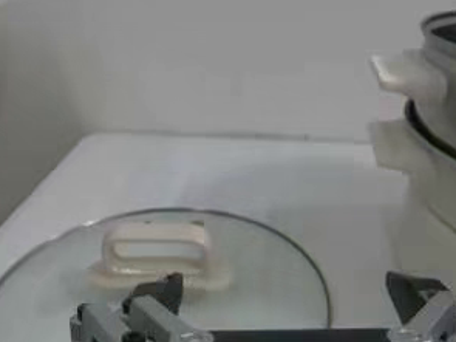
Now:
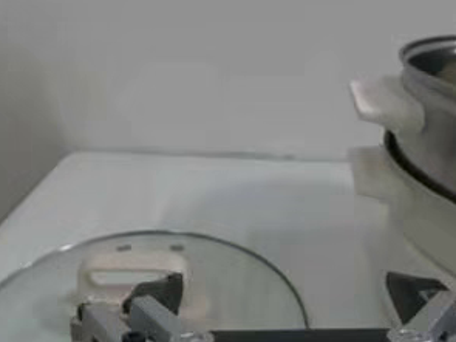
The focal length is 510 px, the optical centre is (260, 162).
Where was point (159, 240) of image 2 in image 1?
[181, 217]
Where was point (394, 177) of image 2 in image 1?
[416, 147]
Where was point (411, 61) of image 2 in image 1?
[433, 31]
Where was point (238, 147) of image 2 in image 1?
[255, 128]
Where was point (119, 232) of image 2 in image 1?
[141, 209]
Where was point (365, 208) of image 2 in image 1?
[383, 186]
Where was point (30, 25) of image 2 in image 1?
[48, 6]
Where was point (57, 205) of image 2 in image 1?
[78, 183]
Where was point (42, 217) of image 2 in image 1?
[64, 194]
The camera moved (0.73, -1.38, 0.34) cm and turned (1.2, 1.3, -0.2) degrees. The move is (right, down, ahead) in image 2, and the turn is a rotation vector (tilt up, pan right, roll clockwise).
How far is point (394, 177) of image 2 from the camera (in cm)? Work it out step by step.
In image 1: (416, 147)
Lens distortion: small
Corrected for the turn = (416, 147) rotated by (-1.2, -1.3, 0.2) degrees = (403, 158)
Disparity in y = 158 - 177 = -19 px
Pixels from centre = 158 - 162 = -4 px
Depth = (focal length · move down - pixels from centre · move ahead) / disparity = (510 · (-1.38) - (-4) · 0.34) / (-19) = (-703.8 - (-1.36)) / (-19) = -702.44 / (-19) = 37.0 cm
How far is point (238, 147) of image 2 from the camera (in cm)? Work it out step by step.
In image 1: (255, 128)
Lens distortion: small
Corrected for the turn = (255, 128) rotated by (-1.2, -1.3, 0.2) degrees = (244, 139)
Disparity in y = 139 - 147 = -8 px, too small to triangulate
Depth by eye ≈ 73.9 cm
